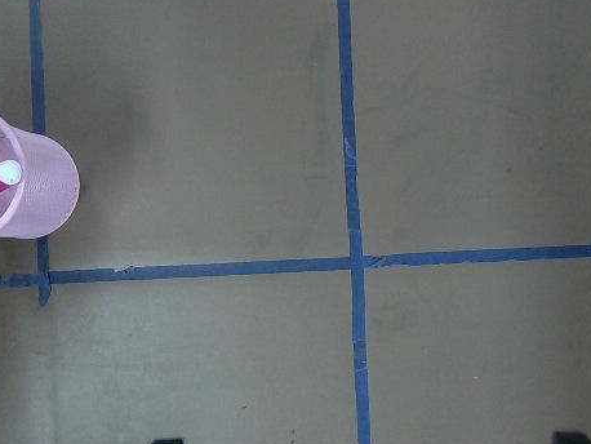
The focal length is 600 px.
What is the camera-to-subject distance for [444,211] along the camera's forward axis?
47.3cm

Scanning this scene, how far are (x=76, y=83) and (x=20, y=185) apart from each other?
13.5 centimetres

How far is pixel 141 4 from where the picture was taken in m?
0.483

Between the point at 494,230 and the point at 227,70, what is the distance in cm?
24.7

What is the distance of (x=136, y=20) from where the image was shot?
483 mm

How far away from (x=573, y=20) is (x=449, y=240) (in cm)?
20.2

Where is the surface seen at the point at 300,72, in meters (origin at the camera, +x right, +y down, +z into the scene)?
(0.004, -0.118, 0.479)

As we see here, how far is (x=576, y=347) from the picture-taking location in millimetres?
468

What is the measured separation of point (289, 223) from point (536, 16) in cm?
25.7

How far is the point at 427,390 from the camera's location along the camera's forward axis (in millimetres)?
471

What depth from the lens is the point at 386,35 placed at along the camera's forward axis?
1.565ft

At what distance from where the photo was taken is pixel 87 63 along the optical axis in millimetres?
484

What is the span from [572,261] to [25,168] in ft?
1.324

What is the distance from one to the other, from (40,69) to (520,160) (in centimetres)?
38.7

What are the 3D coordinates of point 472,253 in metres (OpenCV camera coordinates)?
(0.141, 0.025, 0.472)

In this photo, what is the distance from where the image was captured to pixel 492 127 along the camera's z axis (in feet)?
1.552

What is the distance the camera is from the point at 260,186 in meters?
0.478

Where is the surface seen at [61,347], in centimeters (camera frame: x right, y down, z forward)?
(-18.5, 9.9, 48.0)
